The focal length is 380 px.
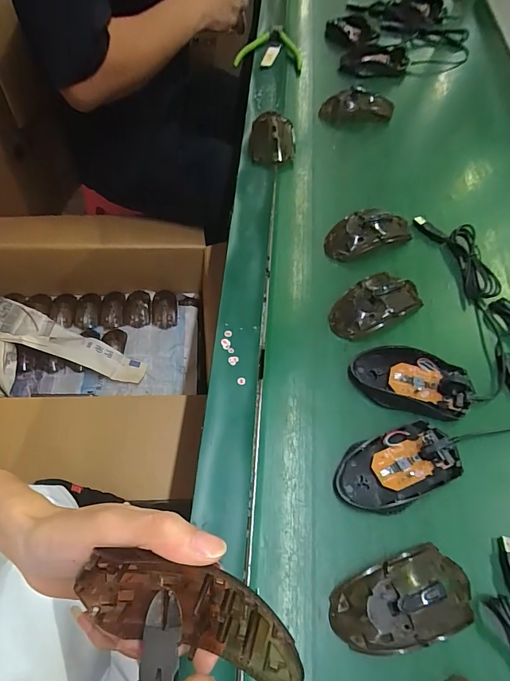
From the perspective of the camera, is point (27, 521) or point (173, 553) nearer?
point (173, 553)

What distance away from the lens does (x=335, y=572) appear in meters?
0.298

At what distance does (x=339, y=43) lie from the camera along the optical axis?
2.705 ft

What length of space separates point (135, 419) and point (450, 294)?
494 millimetres

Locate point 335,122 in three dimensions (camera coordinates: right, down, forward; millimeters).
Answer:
(113, -327, 674)

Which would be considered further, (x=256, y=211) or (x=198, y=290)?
(x=198, y=290)

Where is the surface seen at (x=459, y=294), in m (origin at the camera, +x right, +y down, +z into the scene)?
(0.230, -0.045, 0.493)

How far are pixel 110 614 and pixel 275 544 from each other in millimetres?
162

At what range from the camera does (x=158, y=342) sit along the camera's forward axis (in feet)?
2.852

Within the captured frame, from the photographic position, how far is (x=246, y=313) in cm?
43.3

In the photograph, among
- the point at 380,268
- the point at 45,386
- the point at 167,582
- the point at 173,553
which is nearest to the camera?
the point at 173,553

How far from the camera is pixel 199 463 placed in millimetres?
335

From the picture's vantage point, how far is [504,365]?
1.412ft

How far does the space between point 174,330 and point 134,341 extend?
0.097 m

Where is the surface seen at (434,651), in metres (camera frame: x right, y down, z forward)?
(0.133, 0.236, 0.272)

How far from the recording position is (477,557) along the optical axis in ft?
1.058

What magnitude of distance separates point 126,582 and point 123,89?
29.77 inches

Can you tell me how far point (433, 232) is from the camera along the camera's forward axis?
1.747 ft

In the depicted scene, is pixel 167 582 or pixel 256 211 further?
pixel 256 211

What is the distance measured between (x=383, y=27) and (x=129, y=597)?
3.372 feet

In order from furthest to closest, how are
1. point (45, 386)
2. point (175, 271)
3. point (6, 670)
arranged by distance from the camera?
point (175, 271) → point (45, 386) → point (6, 670)

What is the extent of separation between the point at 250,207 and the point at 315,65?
1.324 ft

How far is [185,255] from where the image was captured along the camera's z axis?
877 mm
